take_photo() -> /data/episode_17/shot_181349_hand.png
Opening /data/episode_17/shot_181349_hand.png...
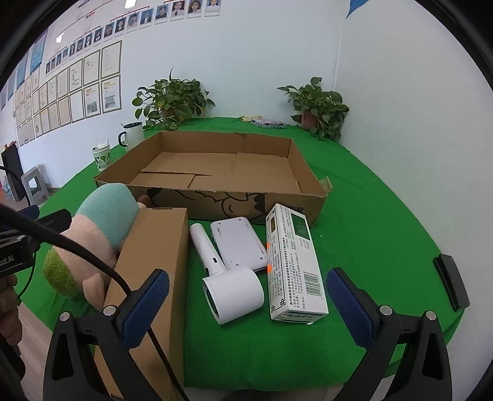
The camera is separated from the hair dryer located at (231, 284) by 201 mm.
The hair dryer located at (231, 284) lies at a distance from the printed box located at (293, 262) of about 88 mm.
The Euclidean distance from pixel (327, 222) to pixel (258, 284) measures 241 mm.
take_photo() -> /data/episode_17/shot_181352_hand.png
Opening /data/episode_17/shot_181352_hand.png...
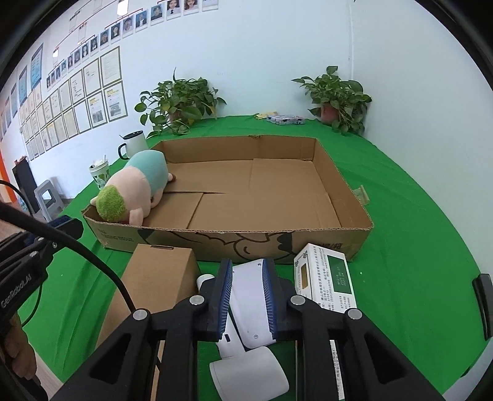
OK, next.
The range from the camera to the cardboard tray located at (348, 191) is 279 mm.
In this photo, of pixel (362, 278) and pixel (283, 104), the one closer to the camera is pixel (362, 278).
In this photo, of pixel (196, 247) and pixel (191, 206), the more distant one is pixel (191, 206).
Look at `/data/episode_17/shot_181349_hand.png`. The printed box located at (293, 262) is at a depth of 238 mm.
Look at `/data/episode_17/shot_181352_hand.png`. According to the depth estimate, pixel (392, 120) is 563 mm from the camera.
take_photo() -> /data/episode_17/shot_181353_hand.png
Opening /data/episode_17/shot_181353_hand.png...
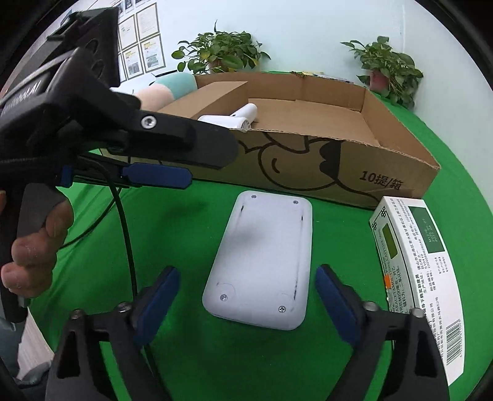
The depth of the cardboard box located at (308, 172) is 166 mm.
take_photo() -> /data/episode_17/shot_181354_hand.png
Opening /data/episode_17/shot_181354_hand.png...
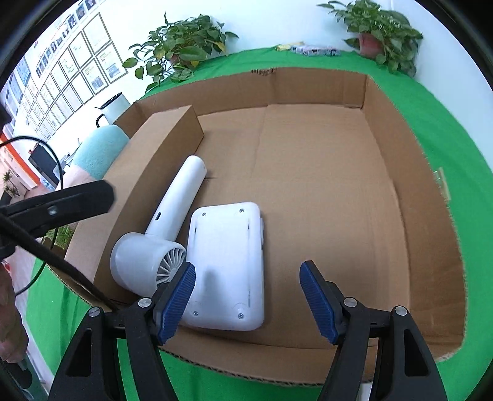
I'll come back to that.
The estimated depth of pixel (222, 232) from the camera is 161 mm.
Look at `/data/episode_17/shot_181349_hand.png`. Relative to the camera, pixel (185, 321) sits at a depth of 202 mm.
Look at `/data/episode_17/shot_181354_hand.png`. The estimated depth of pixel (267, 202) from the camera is 202 mm.
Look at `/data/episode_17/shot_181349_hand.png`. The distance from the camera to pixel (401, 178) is 504 mm.
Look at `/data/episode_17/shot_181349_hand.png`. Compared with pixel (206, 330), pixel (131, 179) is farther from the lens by 254 mm.
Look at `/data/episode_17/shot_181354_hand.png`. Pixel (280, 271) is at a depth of 162 mm.
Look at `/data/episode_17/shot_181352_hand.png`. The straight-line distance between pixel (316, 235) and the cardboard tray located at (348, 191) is 137 mm.
